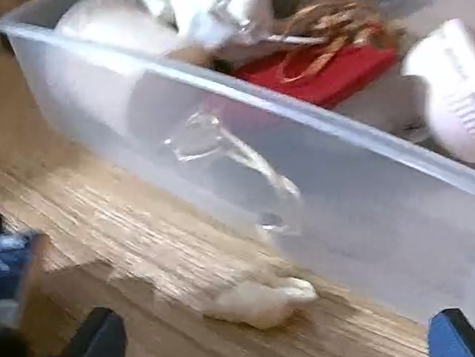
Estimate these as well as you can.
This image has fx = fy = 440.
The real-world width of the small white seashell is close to 0.6 inches.
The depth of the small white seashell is 5.5 inches.
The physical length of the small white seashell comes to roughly 1.5 inches.
